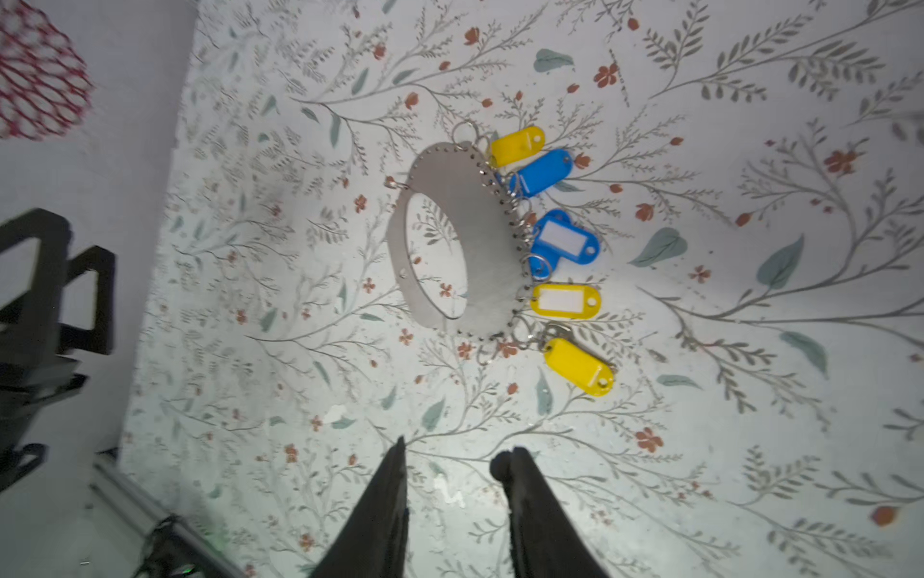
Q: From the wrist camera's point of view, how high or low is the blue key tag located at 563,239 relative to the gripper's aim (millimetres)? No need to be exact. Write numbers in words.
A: up: seven millimetres
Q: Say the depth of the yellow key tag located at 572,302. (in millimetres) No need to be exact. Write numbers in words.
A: two hundred thirty millimetres
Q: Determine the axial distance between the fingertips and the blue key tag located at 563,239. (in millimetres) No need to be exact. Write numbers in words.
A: one hundred sixty millimetres
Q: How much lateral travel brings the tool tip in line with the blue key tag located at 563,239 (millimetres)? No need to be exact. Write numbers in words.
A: right: seventy-eight millimetres
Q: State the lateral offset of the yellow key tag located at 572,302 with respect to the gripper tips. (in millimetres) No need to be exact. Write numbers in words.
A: right: eighty-three millimetres
